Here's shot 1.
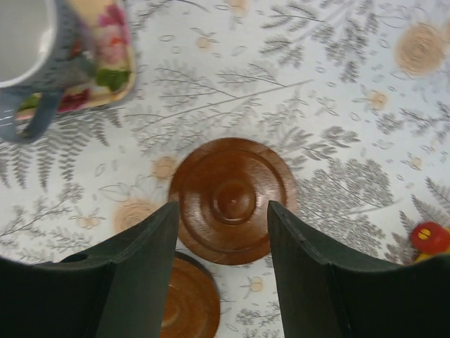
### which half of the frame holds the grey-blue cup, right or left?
left

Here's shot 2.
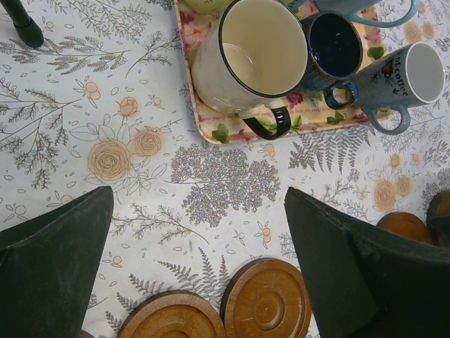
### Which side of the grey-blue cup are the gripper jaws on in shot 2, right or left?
left

